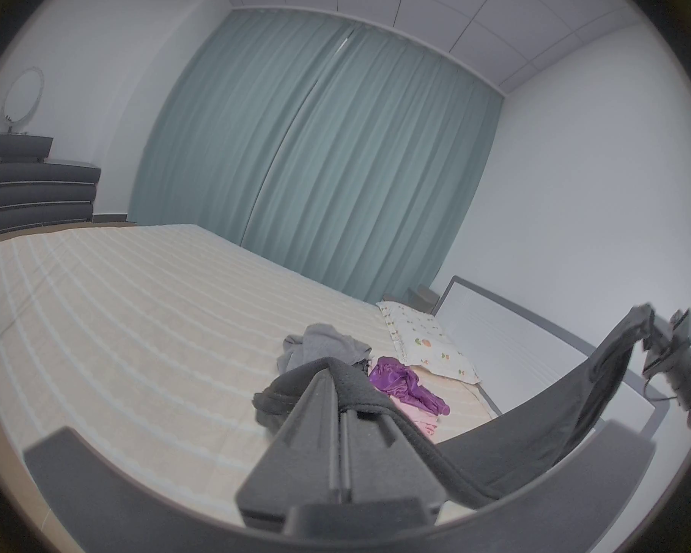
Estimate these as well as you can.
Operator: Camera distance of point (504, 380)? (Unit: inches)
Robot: About 26.1 inches.
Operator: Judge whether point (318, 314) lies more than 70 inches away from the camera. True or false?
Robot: False.
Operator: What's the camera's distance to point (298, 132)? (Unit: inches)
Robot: About 53.6 inches.
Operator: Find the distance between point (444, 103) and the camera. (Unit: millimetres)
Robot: About 1299 millimetres.
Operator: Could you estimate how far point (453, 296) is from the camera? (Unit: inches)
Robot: About 50.6 inches.
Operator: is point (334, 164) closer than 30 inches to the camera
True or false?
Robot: False.
